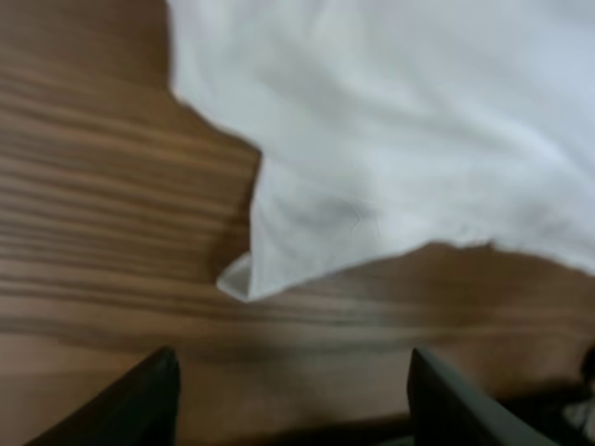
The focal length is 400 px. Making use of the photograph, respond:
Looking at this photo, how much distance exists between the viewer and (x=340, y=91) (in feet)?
0.707

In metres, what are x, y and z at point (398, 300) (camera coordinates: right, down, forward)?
(0.077, 0.059, 0.305)

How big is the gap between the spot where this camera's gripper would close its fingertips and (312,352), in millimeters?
200

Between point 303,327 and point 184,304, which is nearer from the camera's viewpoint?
point 184,304

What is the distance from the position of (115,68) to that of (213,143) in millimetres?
52

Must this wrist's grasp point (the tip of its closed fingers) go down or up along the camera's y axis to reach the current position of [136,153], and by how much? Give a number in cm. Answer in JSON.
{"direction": "up", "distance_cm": 6.6}

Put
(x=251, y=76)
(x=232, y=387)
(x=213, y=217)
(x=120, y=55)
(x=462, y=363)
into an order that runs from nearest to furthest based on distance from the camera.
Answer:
1. (x=120, y=55)
2. (x=251, y=76)
3. (x=213, y=217)
4. (x=232, y=387)
5. (x=462, y=363)

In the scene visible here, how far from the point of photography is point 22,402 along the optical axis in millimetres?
207

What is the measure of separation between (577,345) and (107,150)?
556 mm

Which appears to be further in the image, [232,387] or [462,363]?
[462,363]

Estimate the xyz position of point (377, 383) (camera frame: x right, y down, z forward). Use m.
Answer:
(0.067, 0.134, 0.335)

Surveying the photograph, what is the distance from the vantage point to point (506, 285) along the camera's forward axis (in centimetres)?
36.3

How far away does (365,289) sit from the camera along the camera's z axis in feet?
0.935

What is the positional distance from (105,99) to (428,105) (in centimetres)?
17.7

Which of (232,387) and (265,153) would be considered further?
(232,387)

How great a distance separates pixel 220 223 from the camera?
0.216 meters

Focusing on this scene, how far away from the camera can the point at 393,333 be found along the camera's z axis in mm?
318

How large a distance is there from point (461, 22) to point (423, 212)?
0.387ft

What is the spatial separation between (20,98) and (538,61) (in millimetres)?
299

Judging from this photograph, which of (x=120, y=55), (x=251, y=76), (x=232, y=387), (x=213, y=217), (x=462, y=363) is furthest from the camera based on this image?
(x=462, y=363)

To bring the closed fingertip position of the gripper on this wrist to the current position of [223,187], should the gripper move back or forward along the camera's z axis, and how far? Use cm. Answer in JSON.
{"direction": "forward", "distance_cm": 11.3}

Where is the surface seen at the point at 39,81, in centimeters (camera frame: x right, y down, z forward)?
(-10.2, -5.6, 15.7)

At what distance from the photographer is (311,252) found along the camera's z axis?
250 mm

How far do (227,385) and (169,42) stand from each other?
0.207m

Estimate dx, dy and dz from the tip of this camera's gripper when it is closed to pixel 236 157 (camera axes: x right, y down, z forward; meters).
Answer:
(-0.030, -0.067, 0.110)

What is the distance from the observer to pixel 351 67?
8.38 inches

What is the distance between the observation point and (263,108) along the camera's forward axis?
201mm
